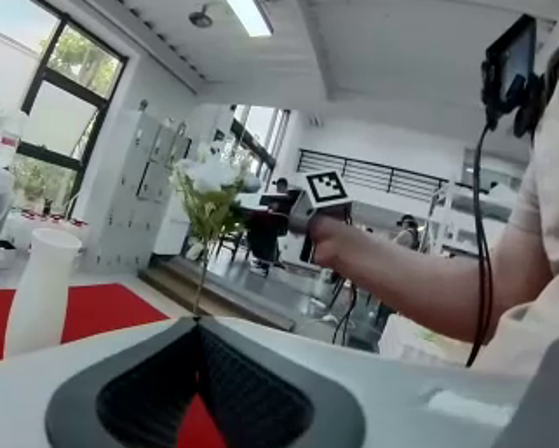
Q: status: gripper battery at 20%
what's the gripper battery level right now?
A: 20%
Q: What is the direct line distance between the spot at pixel (124, 56) and the white vase at (42, 288)? Tell me briefly.
A: Around 3.43 m, point to point.
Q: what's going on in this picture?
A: a gripper is holding a stem with white flowers near a vase, while a person's arm reaches in from the right holding a device with a square black and white marker, in a bright room with lockers and people in the back.
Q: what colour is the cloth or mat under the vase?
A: red
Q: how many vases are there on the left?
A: there is one vase.
Q: Which is further off, the spot at pixel (124, 56) or the spot at pixel (272, 23)? Answer in a sentence.
A: The spot at pixel (124, 56) is deeper.
Q: distance camera the spot at pixel (54, 152)
Tell me briefly.
A: 2.13 m from the camera.
Q: From where this photo was taken, how far away is the white vase at (42, 288)? Tell me briefly.
A: 0.28 m, roughly.
